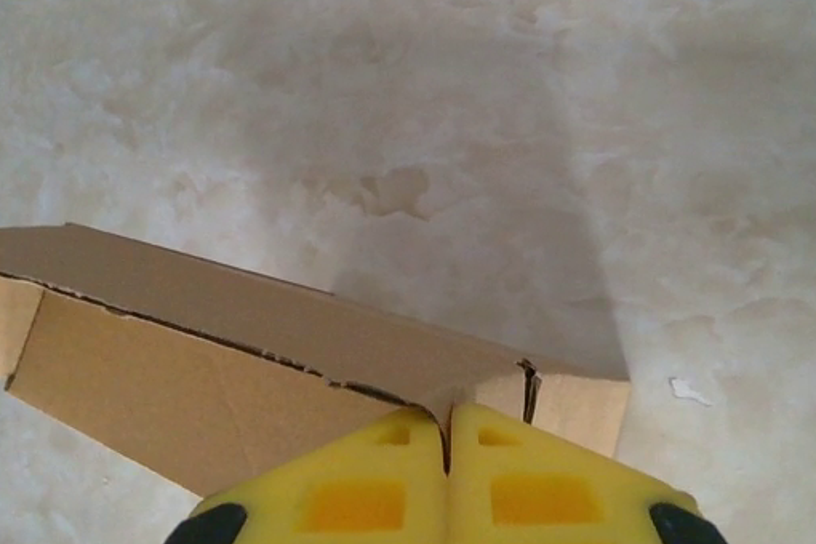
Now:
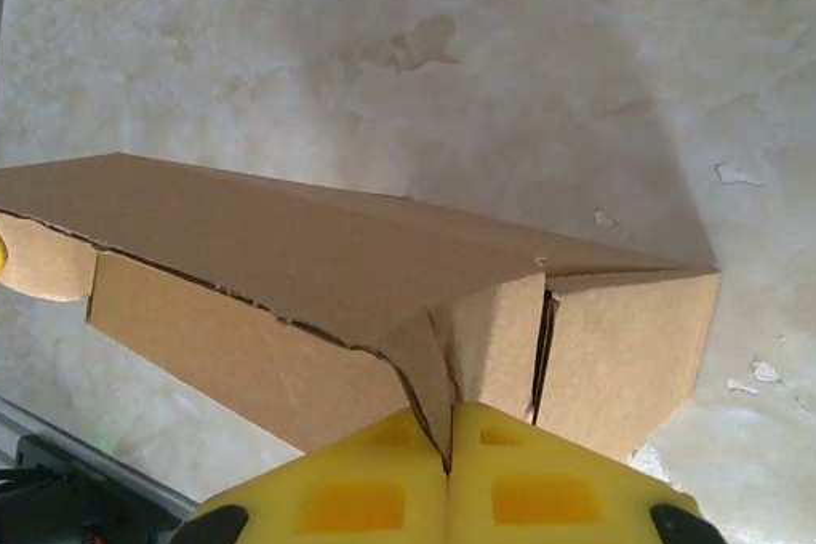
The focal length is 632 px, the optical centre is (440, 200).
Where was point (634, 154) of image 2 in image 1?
[593, 350]
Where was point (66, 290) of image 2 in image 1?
moved
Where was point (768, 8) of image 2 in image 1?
[730, 239]
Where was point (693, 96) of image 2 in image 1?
[655, 306]
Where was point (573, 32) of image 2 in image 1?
[547, 218]
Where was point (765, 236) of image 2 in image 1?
[709, 455]
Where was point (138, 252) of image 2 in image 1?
on the gripper
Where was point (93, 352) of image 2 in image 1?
out of view
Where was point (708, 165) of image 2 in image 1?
[662, 376]
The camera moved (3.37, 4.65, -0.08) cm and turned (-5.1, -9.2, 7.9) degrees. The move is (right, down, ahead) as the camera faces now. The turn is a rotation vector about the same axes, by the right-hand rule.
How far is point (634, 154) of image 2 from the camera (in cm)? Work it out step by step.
In image 1: (593, 350)
Lens distortion: small
Without the rotation = (593, 350) rotated by (5.1, 9.2, -7.9) degrees = (719, 268)
Disparity in y = 268 - 154 = 114 px
Pixels from centre = 268 - 200 = 68 px
Depth = (focal length * move down - pixels from centre * move ahead) / disparity = (632 * 4.65 - 68 * (-0.08)) / 114 = (2938.8 - (-5.44)) / 114 = 2944.24 / 114 = 25.8 cm
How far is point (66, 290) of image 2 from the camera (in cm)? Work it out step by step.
In image 1: it moved, so can't triangulate
Depth ≈ 18.5 cm
